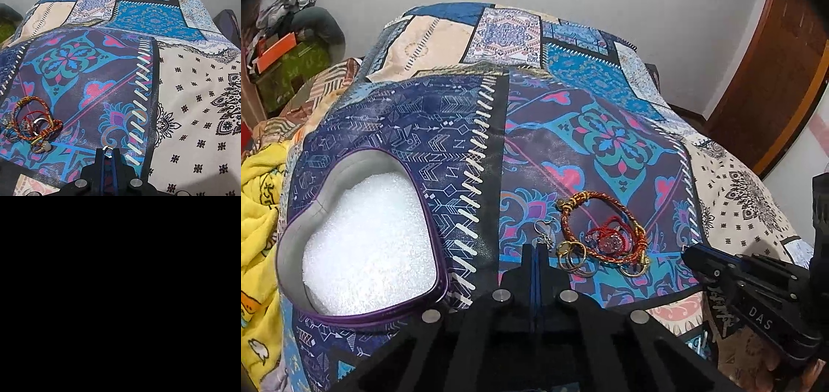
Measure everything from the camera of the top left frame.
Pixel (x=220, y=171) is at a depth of 7.1 cm.
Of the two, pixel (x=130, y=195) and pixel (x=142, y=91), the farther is pixel (x=142, y=91).
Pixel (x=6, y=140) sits 13.1 cm from the camera.
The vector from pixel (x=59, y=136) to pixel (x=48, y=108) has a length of 3.6 cm.
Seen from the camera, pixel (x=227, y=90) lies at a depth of 12.0 cm.
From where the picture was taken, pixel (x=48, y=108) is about 15.1 cm away.
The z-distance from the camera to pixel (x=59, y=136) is 13.7 cm.
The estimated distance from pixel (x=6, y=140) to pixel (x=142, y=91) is 15.9 cm.
